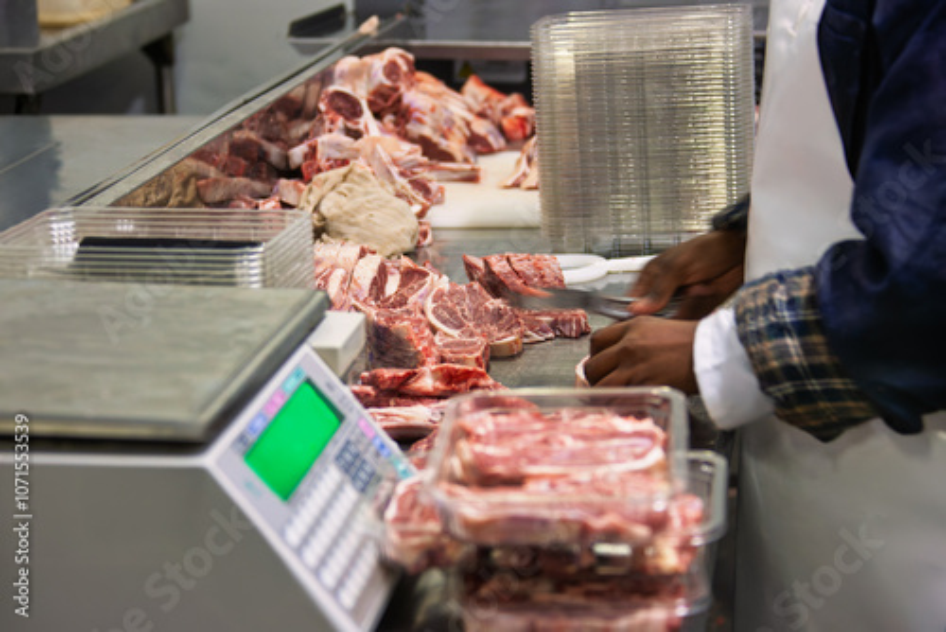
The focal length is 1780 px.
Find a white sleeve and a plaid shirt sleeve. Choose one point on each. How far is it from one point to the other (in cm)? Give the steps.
White sleeve: pixel (727, 373), depth ~ 150.8 cm
Plaid shirt sleeve: pixel (797, 356), depth ~ 145.7 cm
Offset in the image plane ~ 5.3 cm
Depth offset = 150.8 - 145.7 = 5.1 cm
Total distance = sqrt(offset in the image plane**2 + depth offset**2) = sqrt(5.3**2 + 5.1**2) = 7.4 cm
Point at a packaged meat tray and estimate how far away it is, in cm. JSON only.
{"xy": [562, 466], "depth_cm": 126.0}
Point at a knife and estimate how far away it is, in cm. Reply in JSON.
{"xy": [585, 301], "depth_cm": 181.6}
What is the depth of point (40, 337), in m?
1.356
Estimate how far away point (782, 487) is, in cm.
166.0
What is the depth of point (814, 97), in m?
1.577
